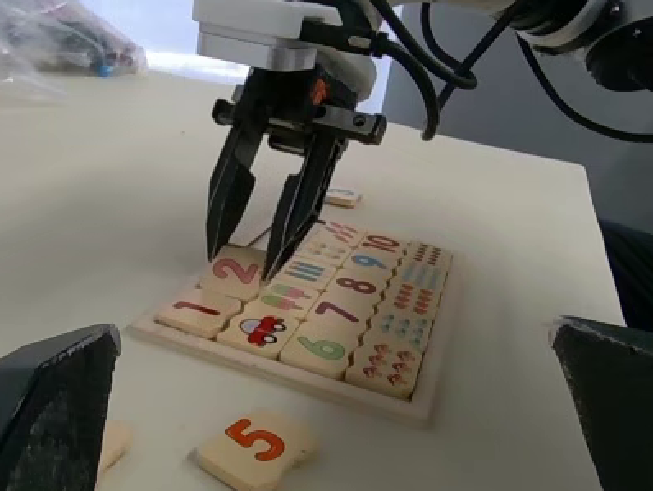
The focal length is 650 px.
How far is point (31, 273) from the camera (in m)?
0.32
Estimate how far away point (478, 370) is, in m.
0.30
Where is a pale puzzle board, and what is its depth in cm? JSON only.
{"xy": [348, 325], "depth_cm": 30.8}
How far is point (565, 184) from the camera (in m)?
0.74
